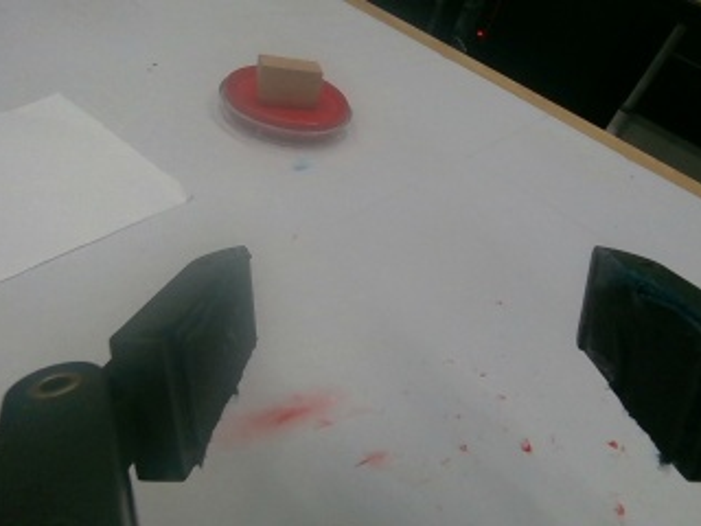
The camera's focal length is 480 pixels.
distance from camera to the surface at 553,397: 19.0 cm
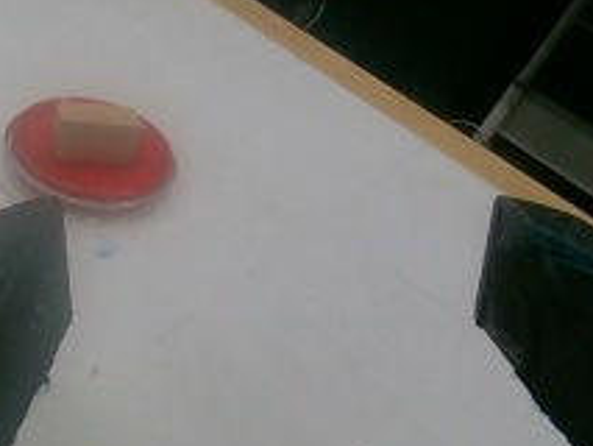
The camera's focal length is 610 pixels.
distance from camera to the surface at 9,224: 8.2 cm
